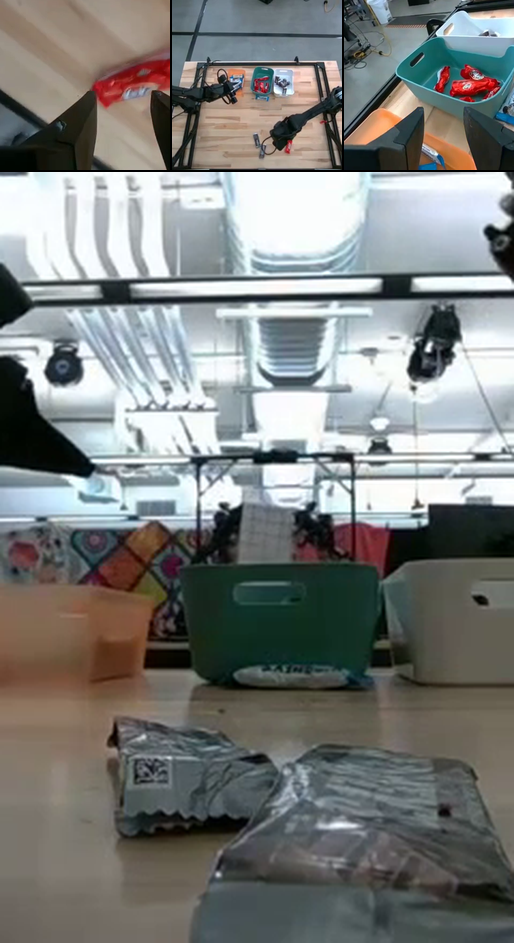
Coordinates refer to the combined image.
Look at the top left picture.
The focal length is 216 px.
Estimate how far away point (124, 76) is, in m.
0.177
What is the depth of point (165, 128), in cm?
8.9
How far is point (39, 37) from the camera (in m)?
0.188
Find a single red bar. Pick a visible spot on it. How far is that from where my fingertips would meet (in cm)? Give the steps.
Where the fingertips would meet: at (129, 103), depth: about 10.9 cm
Single red bar: at (143, 78), depth: about 16.8 cm
Ahead = object depth - fingertip depth = 16.8 - 10.9 = 5.9 cm
Right of the fingertips: about 1.6 cm
Down from the fingertips: about -0.9 cm
Distance = sqrt(ahead^2 + right^2 + down^2) = sqrt(5.9^2 + 1.6^2 + (-0.9)^2) = 6.2 cm
